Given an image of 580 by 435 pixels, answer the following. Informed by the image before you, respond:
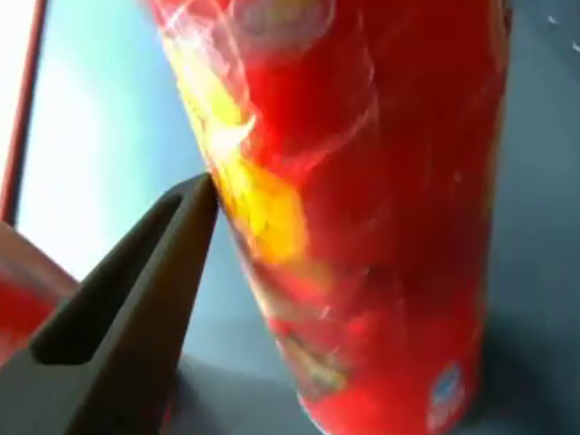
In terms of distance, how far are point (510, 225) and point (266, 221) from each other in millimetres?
159

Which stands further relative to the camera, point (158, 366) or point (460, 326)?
point (460, 326)

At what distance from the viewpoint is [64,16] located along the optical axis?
40.9 cm

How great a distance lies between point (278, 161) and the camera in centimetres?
9.9

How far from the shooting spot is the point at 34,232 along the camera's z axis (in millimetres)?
303

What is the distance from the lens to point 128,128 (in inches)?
13.14

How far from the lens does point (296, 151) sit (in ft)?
0.315

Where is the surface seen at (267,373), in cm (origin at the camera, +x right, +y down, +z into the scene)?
(-0.7, 6.0, 22.7)

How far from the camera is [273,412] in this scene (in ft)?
0.712

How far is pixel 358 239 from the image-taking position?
0.359 ft

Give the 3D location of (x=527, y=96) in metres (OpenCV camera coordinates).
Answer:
(0.120, -0.062, 0.277)

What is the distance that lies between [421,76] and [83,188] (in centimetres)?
25.7

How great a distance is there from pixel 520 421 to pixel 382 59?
0.156 metres

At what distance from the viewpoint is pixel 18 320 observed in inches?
6.13

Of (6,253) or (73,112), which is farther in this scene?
(73,112)

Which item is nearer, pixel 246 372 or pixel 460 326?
pixel 460 326

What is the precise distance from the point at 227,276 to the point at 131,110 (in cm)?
13.2

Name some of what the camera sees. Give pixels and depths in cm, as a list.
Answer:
- upright back can [359, 177]: 9.9 cm
